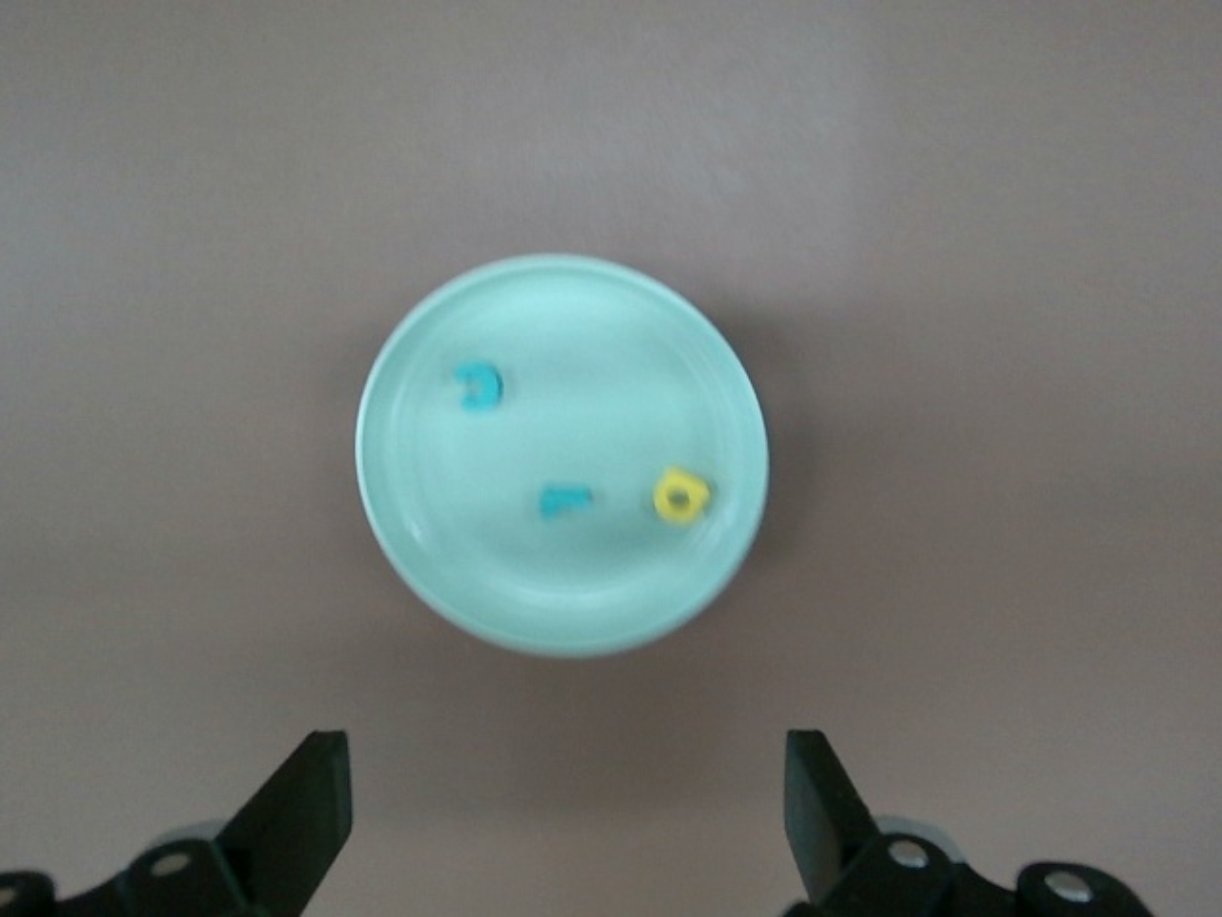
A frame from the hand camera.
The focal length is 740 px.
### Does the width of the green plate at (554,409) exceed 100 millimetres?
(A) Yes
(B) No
(A)

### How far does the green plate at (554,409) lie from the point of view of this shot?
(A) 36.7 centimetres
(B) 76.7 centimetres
(A)

